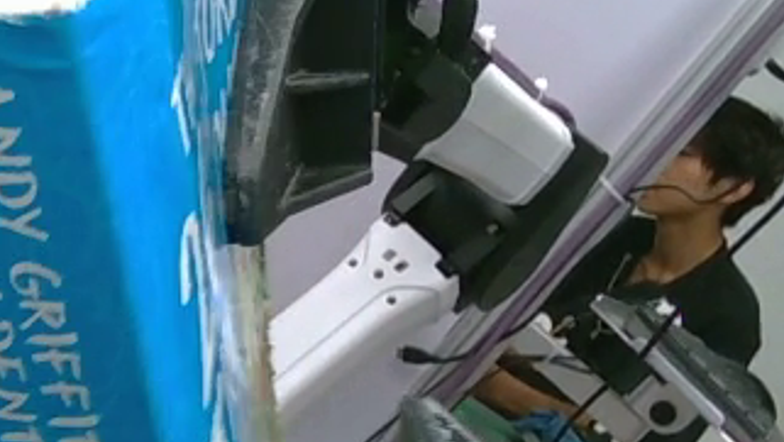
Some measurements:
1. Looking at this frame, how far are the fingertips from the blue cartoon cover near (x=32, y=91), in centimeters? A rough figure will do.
9cm
